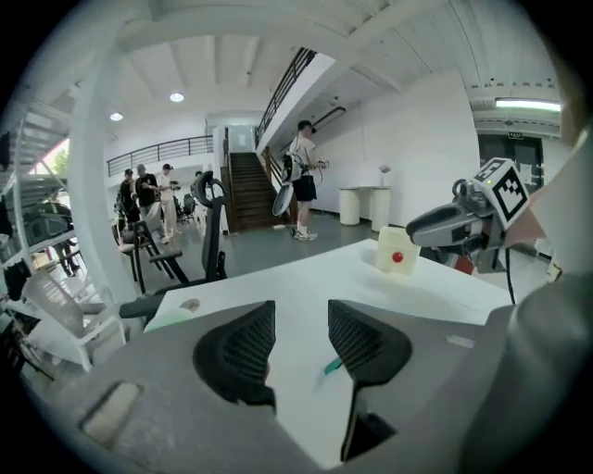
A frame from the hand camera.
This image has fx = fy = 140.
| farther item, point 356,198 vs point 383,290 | point 356,198 |
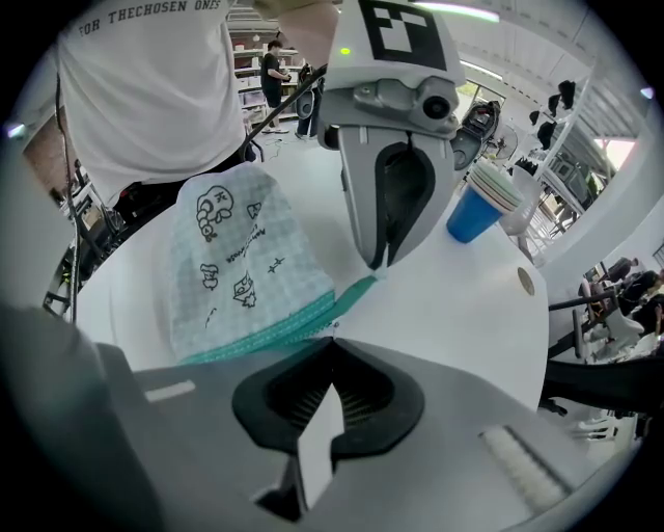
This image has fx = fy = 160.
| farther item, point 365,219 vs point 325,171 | point 325,171 |
